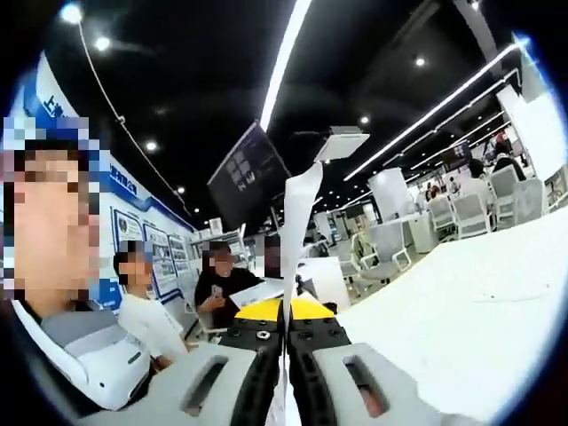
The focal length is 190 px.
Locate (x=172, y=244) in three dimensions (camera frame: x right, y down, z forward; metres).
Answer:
(-2.239, 0.588, 3.230)

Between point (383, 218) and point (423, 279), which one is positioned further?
point (383, 218)

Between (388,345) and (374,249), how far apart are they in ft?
8.03

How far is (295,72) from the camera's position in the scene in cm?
175.6

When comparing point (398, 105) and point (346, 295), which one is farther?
point (398, 105)

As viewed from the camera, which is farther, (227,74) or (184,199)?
(184,199)

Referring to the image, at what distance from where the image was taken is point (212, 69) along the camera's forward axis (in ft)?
4.81

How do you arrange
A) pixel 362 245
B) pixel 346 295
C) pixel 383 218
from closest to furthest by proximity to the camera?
pixel 346 295 < pixel 362 245 < pixel 383 218

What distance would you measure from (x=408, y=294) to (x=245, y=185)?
861 mm

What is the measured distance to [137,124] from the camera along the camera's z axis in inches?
64.81

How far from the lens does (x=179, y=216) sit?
13.830ft

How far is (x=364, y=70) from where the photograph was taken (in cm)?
177.9

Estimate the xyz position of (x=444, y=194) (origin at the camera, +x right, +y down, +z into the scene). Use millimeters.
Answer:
(3004, -384, 2537)

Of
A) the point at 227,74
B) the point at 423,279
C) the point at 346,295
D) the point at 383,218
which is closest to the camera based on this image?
the point at 423,279

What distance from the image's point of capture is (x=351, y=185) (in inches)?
220.71

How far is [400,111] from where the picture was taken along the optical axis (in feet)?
8.98

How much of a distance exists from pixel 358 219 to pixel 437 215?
2564 mm

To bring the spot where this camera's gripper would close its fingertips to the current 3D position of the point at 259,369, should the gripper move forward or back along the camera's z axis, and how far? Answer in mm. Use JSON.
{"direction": "back", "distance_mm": 76}

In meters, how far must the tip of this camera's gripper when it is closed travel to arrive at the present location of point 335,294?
2.19

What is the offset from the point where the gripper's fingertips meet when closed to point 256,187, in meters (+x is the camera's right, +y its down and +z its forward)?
(-0.139, -0.183, 0.729)

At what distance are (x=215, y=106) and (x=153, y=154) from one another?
1318mm

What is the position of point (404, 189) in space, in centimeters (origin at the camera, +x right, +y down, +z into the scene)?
(427.7, -91.8, 563.7)

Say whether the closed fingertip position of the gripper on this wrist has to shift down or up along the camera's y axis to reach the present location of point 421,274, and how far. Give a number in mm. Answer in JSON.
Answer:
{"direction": "down", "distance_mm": 201}

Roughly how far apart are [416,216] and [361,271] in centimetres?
175.4

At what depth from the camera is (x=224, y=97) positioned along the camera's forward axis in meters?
1.93

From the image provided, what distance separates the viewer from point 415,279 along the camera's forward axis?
60.4 cm

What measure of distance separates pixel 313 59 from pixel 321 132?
1535mm
